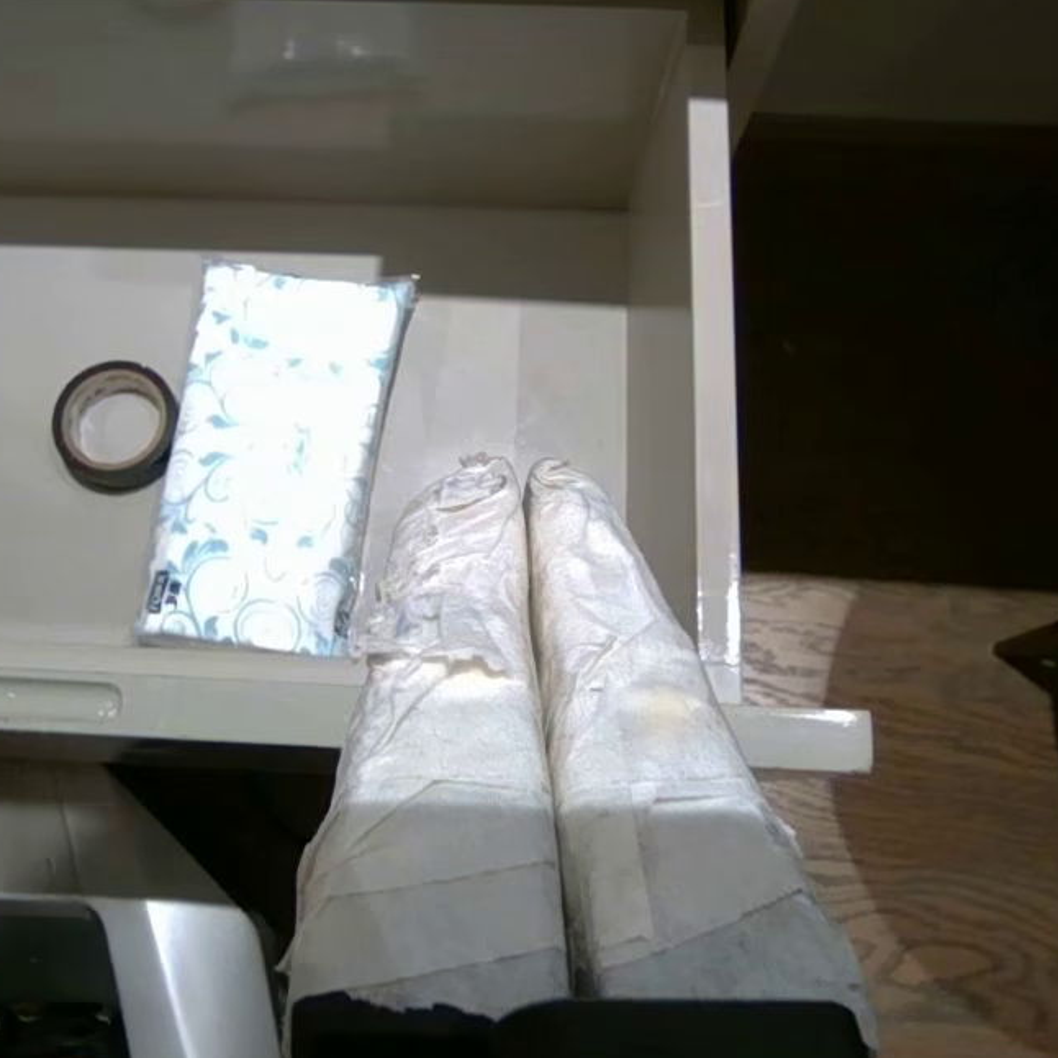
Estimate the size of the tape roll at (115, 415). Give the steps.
Actual size ≈ 7.0 cm
Endpoints: (115, 361), (115, 492)
Apparent size = 492 - 361 = 131 px
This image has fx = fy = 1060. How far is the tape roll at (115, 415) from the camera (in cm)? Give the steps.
Distance = focal length × actual size / apparent size = 1060 × 7.0 / 131 = 56.6 cm
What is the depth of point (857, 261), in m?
0.989
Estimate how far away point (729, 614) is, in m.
0.369
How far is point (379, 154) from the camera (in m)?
0.537
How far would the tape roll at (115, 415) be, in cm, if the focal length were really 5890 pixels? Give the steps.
Distance = focal length × actual size / apparent size = 5890 × 7.0 / 131 = 314.7 cm
